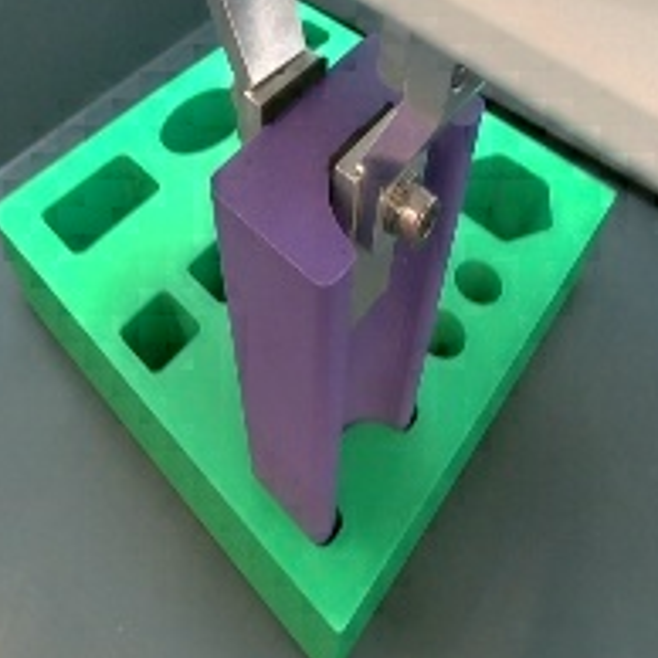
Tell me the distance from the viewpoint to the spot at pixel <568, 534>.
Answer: 24.3 cm
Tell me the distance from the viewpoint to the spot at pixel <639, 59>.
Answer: 6.4 cm
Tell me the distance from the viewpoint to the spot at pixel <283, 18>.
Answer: 13.0 cm
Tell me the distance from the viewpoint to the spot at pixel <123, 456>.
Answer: 24.8 cm
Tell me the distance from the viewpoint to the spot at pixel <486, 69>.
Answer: 7.7 cm
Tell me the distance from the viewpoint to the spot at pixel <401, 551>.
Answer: 19.7 cm
